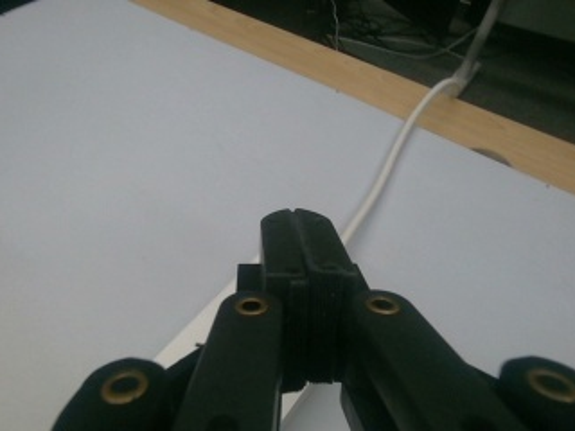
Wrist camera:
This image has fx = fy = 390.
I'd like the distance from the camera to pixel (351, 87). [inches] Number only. 16.8
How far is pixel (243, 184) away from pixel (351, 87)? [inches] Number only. 7.5
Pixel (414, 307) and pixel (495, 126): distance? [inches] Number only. 15.6
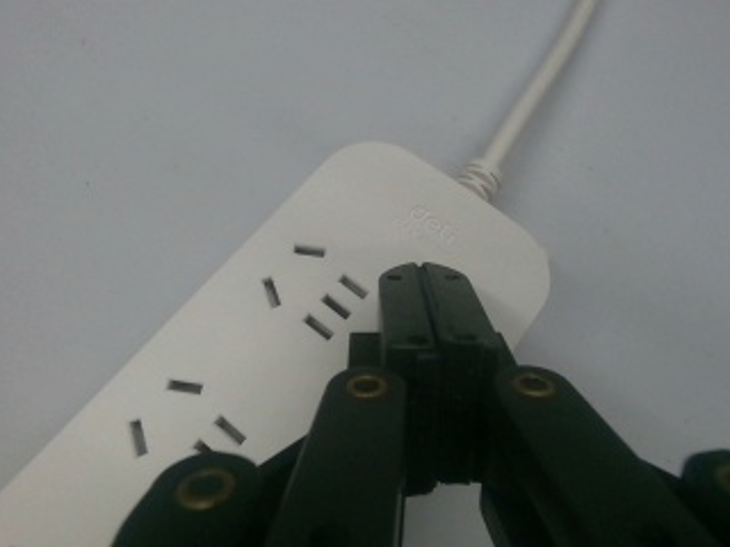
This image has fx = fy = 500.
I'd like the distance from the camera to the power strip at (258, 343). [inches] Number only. 4.7
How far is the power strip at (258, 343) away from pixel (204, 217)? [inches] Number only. 2.4
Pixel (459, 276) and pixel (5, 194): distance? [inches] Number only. 6.1
